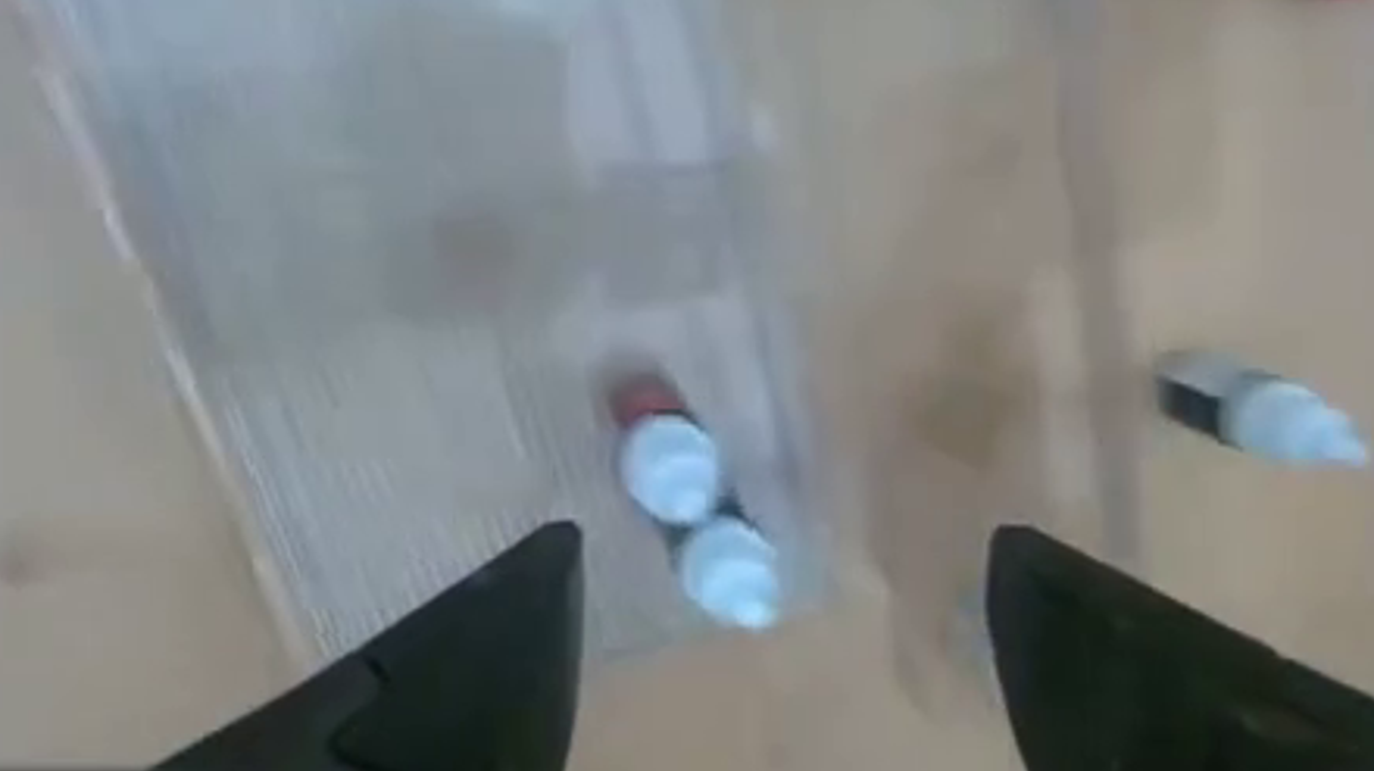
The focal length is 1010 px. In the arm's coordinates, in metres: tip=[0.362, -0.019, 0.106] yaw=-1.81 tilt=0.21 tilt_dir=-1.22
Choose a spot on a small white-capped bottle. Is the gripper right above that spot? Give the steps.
Small white-capped bottle: at (1247, 407)
Spot straight below the gripper: (659, 379)
Offset right in the image ~ 0.130 m
Offset up in the image ~ -0.006 m
Image right, in the arm's axes = (cos(yaw), sin(yaw)) = (cos(-1.81), sin(-1.81)) = (-0.237, -0.972)
Image up, in the arm's axes = (-sin(yaw), cos(yaw)) = (0.972, -0.237)
Move = offset right * image right + offset up * image up = 0.130 * (-0.237, -0.972) + (-0.006) * (0.972, -0.237) = (-0.037, -0.125) m
New position = tip + move = (0.362, -0.019) + (-0.037, -0.125) = (0.325, -0.144) m
Length of the move = sqrt((-0.037)**2 + (-0.125)**2) = 0.130 m
Lined up (within 0.02 m)? 0.130 >= 0.02, so no
